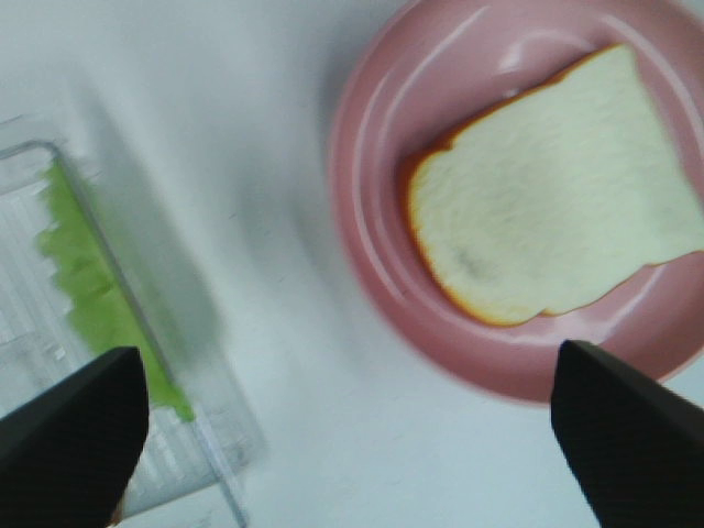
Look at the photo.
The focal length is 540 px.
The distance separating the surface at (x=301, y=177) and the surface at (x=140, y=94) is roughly 8.4 cm.
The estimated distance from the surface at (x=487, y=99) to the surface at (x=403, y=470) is 19.3 cm.
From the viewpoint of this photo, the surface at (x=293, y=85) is 26.2 cm away.
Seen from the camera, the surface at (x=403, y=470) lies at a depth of 28.3 cm.
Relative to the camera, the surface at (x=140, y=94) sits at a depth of 25.7 cm.
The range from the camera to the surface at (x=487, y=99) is 26.5 cm.
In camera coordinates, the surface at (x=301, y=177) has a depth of 26.6 cm.
